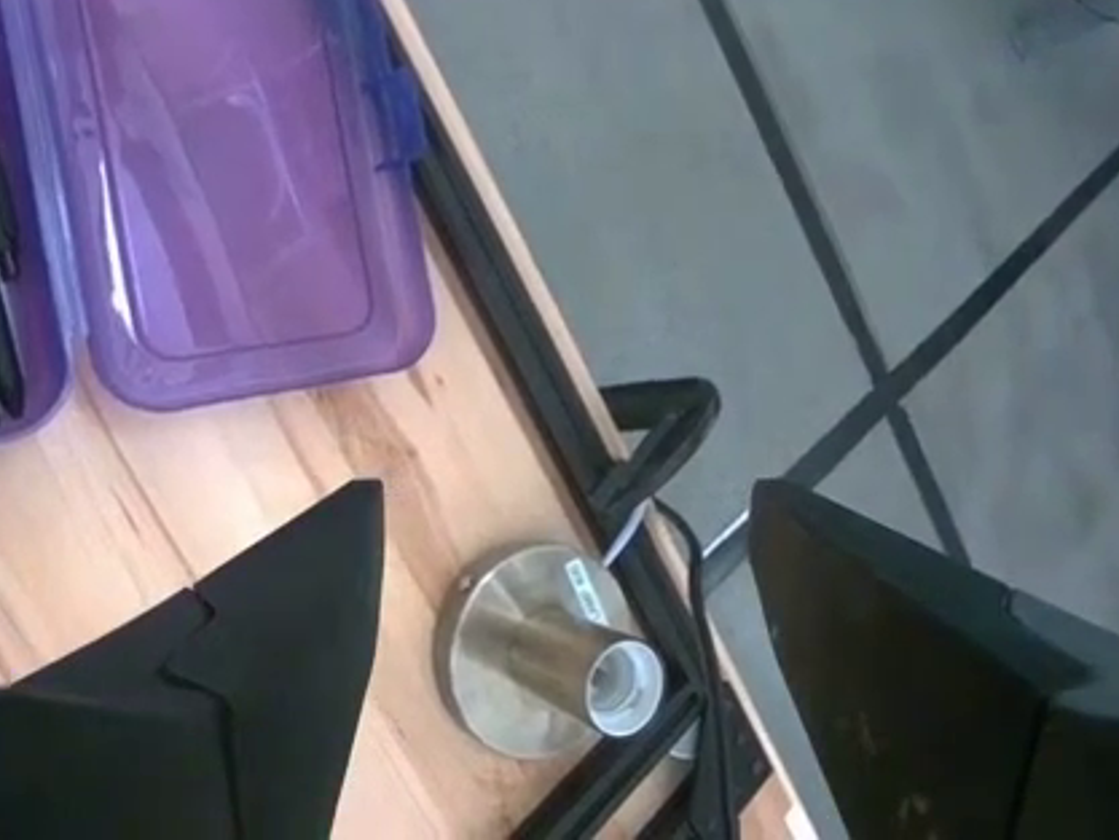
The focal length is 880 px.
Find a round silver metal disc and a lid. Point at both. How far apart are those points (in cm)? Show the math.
Round silver metal disc: at (516, 586), depth ≈ 39.6 cm
Lid: at (224, 130), depth ≈ 36.4 cm
Offset in the image plane ≈ 23.3 cm
Depth offset = 39.6 − 36.4 = 3.2 cm
Straight-line distance = √(offset in the image plane² + depth offset²) = √(23.3² + 3.2²) = 23.5 cm
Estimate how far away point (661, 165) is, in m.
1.678
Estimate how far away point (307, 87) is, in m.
0.385
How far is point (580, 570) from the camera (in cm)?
41.1
